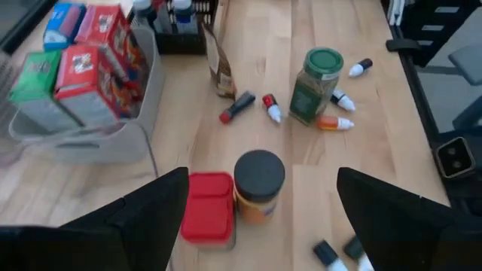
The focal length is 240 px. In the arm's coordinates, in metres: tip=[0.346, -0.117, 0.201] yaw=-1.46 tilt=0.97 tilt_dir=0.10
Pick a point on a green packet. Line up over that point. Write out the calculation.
Green packet: at (31, 96)
Where the gripper would land: (250, 259)
Offset right in the image ≈ -0.225 m
Offset up in the image ≈ 0.128 m
Image right, in the arm's axes = (cos(yaw), sin(yaw)) = (cos(-1.46), sin(-1.46)) = (0.111, -0.994)
Image up, in the arm's axes = (-sin(yaw), cos(yaw)) = (0.994, 0.111)
Move = offset right × image right + offset up × image up = -0.225 × (0.111, -0.994) + 0.128 × (0.994, 0.111) = (0.102, 0.238) m
Target = tip + move = (0.346, -0.117) + (0.102, 0.238) = (0.448, 0.121) m
Distance to move = √(0.102² + 0.238²) = 0.259 m
Lined up before moving (within 0.02 m)? 0.259 ≥ 0.02, so no
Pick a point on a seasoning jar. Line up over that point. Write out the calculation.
Seasoning jar: at (317, 78)
Where the gripper would land: (250, 259)
Offset right in the image ≈ 0.079 m
Offset up in the image ≈ 0.177 m
Image right, in the arm's axes = (cos(yaw), sin(yaw)) = (cos(-1.46), sin(-1.46)) = (0.111, -0.994)
Image up, in the arm's axes = (-sin(yaw), cos(yaw)) = (0.994, 0.111)
Move = offset right × image right + offset up × image up = 0.079 × (0.111, -0.994) + 0.177 × (0.994, 0.111) = (0.185, -0.059) m
Target = tip + move = (0.346, -0.117) + (0.185, -0.059) = (0.531, -0.176) m
Distance to move = √(0.185² + (-0.059)²) = 0.194 m
Lined up before moving (within 0.02 m)? 0.194 ≥ 0.02, so no
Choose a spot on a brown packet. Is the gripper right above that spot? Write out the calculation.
Brown packet: at (220, 68)
Where the gripper would land: (250, 259)
Offset right in the image ≈ -0.042 m
Offset up in the image ≈ 0.230 m
Image right, in the arm's axes = (cos(yaw), sin(yaw)) = (cos(-1.46), sin(-1.46)) = (0.111, -0.994)
Image up, in the arm's axes = (-sin(yaw), cos(yaw)) = (0.994, 0.111)
Move = offset right × image right + offset up × image up = -0.042 × (0.111, -0.994) + 0.230 × (0.994, 0.111) = (0.224, 0.067) m
Target = tip + move = (0.346, -0.117) + (0.224, 0.067) = (0.570, -0.050) m
Distance to move = √(0.224² + 0.067²) = 0.234 m
Lined up (within 0.02 m)? 0.234 ≥ 0.02, so no
